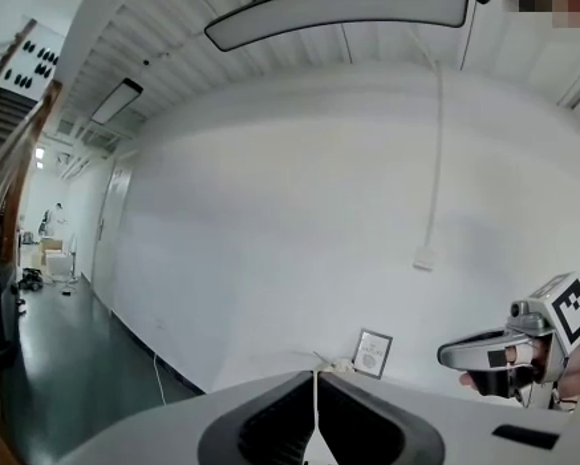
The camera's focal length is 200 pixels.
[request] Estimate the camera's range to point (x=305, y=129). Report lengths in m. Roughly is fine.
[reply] 1.23 metres
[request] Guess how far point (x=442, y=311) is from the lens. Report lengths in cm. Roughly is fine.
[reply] 69 centimetres
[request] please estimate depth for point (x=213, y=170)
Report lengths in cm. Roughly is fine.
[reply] 152 centimetres
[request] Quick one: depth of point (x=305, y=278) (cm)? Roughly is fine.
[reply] 102 centimetres
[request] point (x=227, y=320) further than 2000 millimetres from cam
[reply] No
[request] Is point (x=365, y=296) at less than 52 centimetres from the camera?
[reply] No
